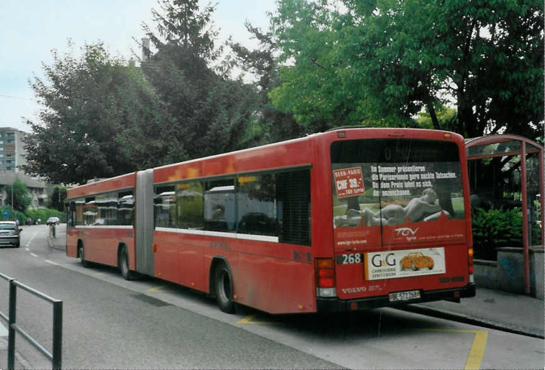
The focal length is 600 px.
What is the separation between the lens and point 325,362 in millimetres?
6445

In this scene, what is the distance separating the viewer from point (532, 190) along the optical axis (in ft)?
40.5

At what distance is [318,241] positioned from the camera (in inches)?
284

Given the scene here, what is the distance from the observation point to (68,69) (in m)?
34.9

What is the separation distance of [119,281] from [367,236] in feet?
31.0

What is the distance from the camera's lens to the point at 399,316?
9.22 m

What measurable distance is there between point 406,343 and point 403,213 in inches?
63.6

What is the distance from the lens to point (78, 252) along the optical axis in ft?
67.7

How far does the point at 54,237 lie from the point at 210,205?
35.8 metres

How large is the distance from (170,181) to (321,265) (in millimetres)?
6135

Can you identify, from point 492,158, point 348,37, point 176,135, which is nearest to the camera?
point 492,158

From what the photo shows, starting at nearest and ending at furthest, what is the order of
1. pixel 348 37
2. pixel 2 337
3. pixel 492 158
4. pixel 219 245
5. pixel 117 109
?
pixel 2 337 < pixel 219 245 < pixel 492 158 < pixel 348 37 < pixel 117 109

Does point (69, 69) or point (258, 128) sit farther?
point (69, 69)

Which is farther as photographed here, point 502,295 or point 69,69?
point 69,69

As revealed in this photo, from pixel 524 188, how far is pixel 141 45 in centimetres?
2283

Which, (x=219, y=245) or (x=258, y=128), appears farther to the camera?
(x=258, y=128)

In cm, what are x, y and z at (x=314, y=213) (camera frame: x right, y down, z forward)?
(52, 35, 730)

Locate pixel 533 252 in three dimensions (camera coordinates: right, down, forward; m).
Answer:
(4.47, 1.15, 10.24)

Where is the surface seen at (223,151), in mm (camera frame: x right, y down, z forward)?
(-2031, -1389, 24891)

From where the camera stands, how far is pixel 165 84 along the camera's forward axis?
2392 centimetres

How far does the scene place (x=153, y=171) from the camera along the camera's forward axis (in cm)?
1381

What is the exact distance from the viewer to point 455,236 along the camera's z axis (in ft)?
26.4

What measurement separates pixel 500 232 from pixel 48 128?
28.1 metres
